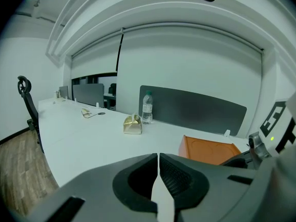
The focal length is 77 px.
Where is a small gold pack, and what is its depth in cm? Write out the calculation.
Pixel: (132, 125)
Opposite edges: (132, 114), (132, 134)
Size in the image = 134 − 114 = 20 px
Physical size ≈ 10.4 cm
Distance from the camera = focal length × physical size ÷ size in the image = 77 × 10.4 ÷ 20 = 40.0 cm
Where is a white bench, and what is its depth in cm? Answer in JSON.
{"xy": [94, 136], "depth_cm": 31.4}
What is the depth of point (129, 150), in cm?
28.4
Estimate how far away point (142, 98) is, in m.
0.542
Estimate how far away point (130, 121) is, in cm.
38.6
